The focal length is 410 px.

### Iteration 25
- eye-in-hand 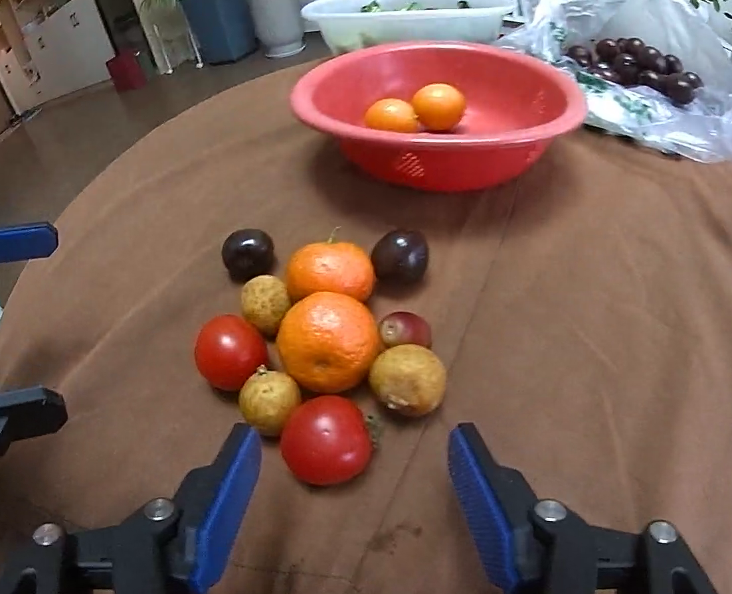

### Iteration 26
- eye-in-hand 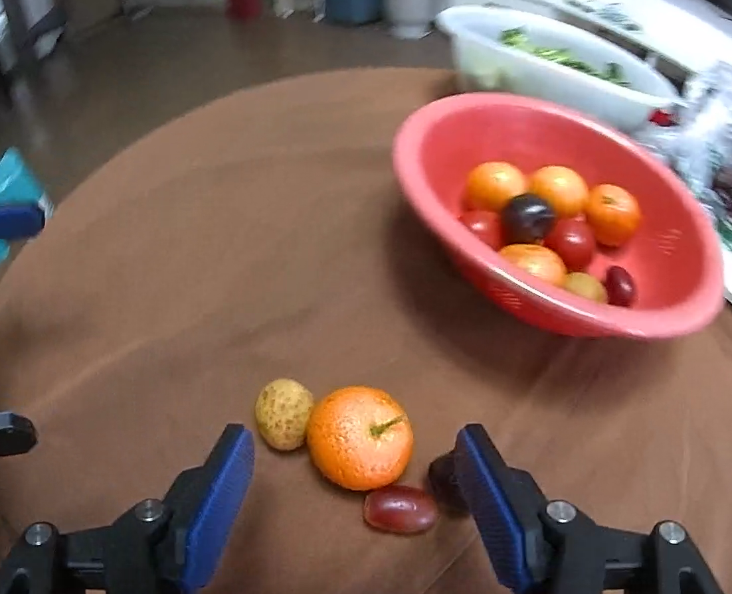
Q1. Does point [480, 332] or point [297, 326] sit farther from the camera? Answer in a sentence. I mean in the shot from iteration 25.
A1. Of the two, point [480, 332] and point [297, 326], the farther is point [480, 332].

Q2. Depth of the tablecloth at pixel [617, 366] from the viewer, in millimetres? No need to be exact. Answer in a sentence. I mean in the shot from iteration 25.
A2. The scene depth at the tablecloth at pixel [617, 366] is 157 millimetres.

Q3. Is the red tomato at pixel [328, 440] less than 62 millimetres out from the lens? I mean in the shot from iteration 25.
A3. no

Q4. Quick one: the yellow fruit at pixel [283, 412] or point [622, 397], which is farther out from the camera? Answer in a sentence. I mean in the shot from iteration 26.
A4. Of point [622, 397] and the yellow fruit at pixel [283, 412], the one sitting further away is point [622, 397].

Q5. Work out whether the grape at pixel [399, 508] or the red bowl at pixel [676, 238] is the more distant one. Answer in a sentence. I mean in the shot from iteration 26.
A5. For the grape at pixel [399, 508] versus the red bowl at pixel [676, 238], the deeper object is the red bowl.

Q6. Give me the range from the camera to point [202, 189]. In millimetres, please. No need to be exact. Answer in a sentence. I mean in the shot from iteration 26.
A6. The distance from the camera to point [202, 189] comes out to 264 millimetres.

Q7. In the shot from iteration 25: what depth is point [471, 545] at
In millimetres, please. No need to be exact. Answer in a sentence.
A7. The z-distance from the camera to point [471, 545] is 119 millimetres.

